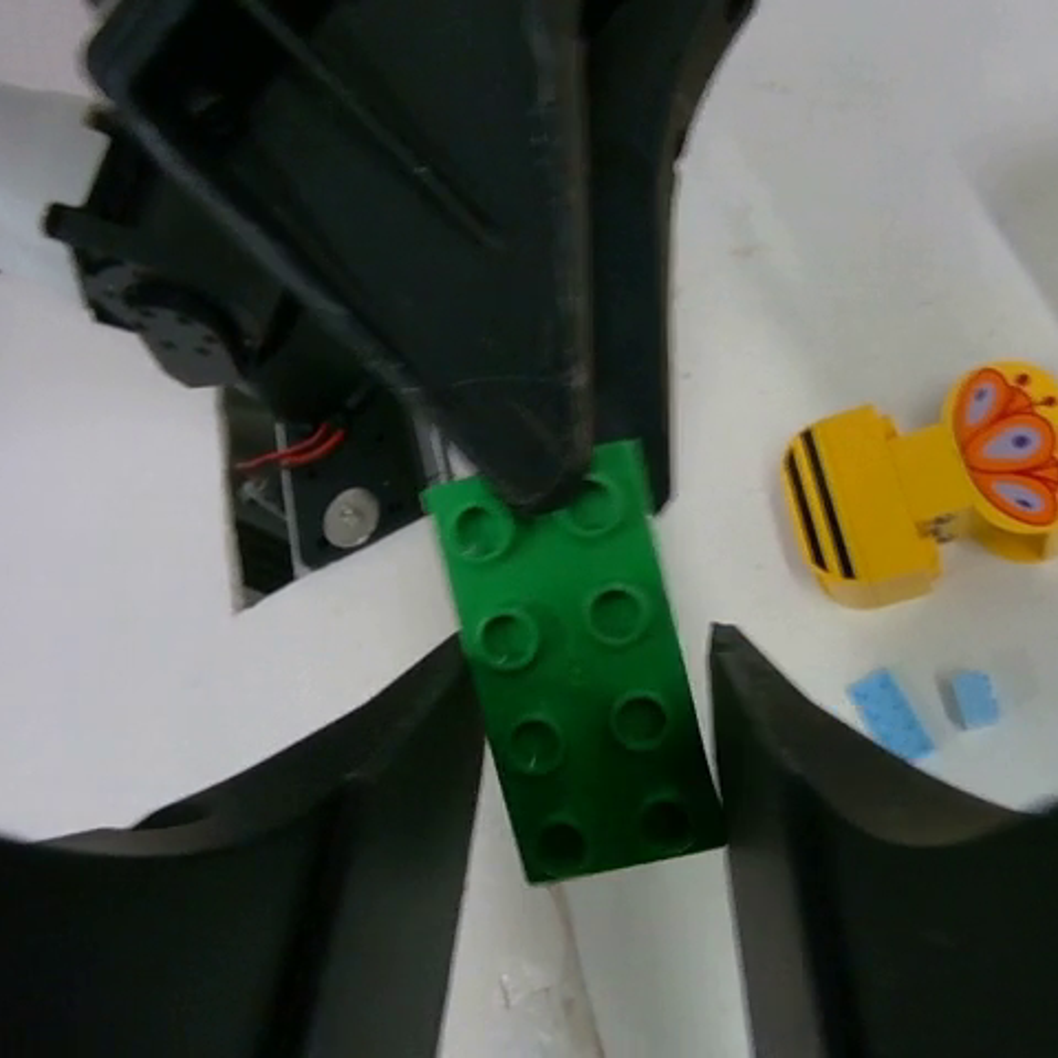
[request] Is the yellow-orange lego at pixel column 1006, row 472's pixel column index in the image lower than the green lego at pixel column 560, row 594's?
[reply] No.
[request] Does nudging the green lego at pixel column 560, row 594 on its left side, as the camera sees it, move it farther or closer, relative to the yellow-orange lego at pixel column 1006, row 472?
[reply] Closer.
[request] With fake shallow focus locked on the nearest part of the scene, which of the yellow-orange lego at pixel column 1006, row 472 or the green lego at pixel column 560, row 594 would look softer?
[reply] The yellow-orange lego.
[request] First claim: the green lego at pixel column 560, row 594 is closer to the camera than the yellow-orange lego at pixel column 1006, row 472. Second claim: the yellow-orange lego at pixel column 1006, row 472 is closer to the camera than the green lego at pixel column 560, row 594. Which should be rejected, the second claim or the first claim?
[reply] The second claim.
